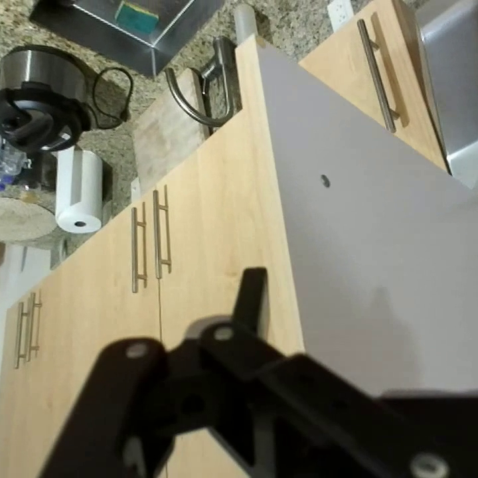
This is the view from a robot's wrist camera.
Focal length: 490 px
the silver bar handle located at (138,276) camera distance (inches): 40.6
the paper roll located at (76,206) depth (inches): 65.6
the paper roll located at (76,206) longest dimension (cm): 30.4
